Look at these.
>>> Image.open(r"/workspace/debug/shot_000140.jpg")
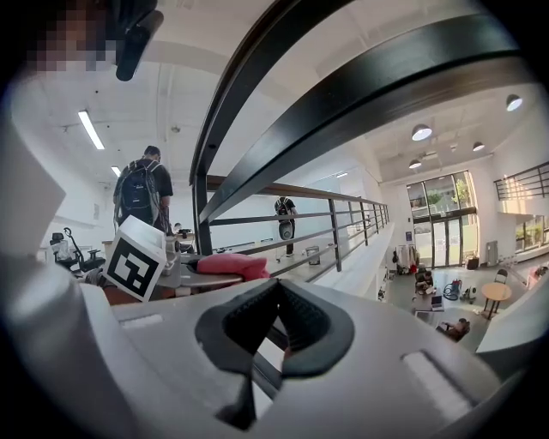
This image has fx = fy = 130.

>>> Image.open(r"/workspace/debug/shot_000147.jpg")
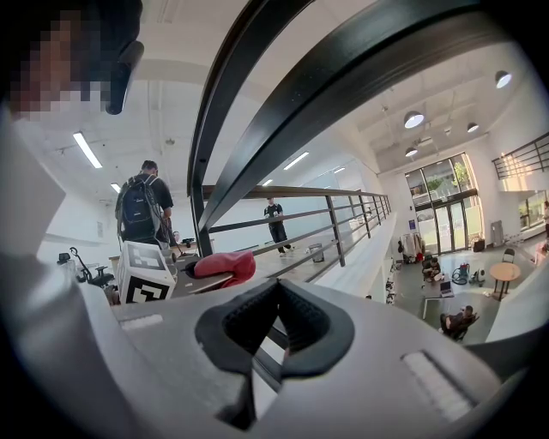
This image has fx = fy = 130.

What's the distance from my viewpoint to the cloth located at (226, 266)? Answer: 23.0 centimeters
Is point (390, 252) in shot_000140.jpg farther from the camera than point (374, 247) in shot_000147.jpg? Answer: yes
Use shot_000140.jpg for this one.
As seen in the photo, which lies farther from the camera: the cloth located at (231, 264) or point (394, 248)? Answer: point (394, 248)
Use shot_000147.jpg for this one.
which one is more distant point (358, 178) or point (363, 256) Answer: point (358, 178)
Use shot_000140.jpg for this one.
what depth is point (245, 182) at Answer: 13.0 centimeters
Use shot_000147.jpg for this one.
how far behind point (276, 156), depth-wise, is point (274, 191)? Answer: 78.8 centimeters
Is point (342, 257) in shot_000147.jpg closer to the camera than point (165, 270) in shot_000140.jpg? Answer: no
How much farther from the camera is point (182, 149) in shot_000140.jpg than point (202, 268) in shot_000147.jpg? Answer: 238.3 centimeters
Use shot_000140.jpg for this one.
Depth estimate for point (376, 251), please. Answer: 190.3 centimeters
